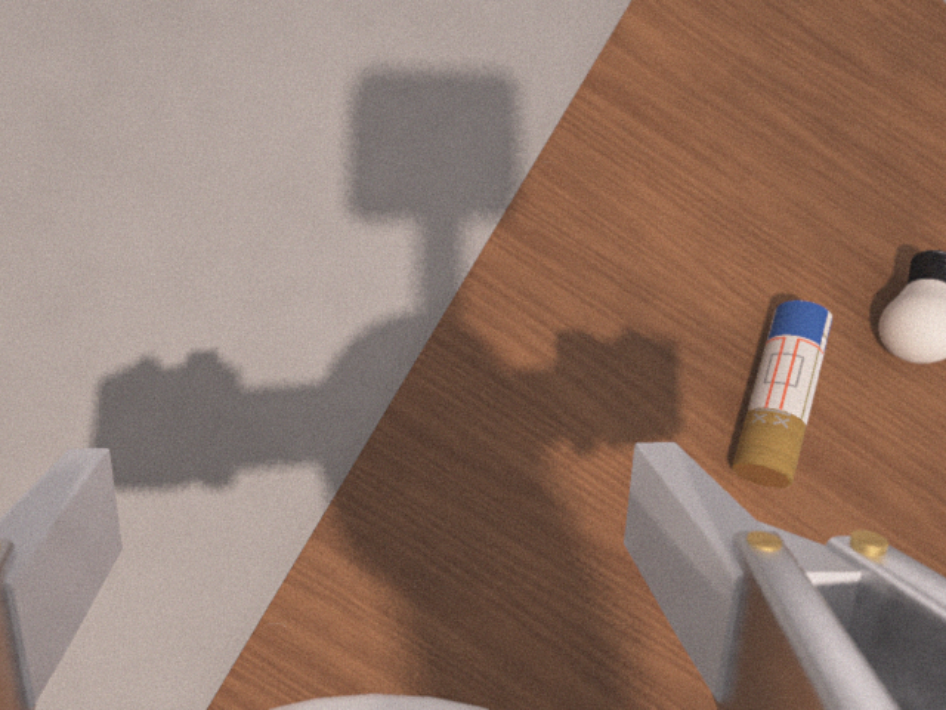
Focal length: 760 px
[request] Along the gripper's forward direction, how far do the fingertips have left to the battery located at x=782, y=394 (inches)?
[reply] 4.0
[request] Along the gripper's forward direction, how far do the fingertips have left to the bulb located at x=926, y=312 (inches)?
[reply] 4.9
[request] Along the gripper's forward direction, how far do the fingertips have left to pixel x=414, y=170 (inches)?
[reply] 5.6
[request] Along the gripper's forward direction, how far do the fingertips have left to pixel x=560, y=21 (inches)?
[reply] 7.7
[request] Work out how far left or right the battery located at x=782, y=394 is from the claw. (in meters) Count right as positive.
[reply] 0.138
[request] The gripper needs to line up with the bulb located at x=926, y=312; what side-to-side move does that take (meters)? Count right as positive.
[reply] 0.196
